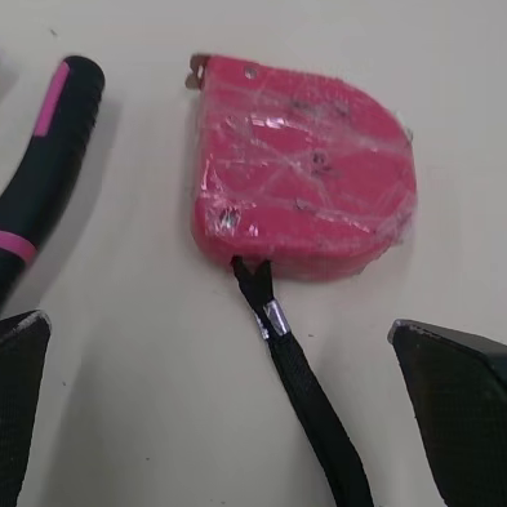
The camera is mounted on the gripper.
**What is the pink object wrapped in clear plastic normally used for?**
Measuring lengths

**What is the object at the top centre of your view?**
A tape measure

**Would you mind estimating how wide the tape measure at (308, 177) is in m? Answer in a sentence.**
In reality, the tape measure at (308, 177) is 0.057 m wide.

**Report the depth value at the tape measure at (308, 177). [m] Answer in a sentence.**
Measured from the camera, the tape measure at (308, 177) is 0.127 m away.

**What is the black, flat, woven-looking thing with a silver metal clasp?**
A wrist strap

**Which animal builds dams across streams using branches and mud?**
Beavers build dams across streams using branches and mud.

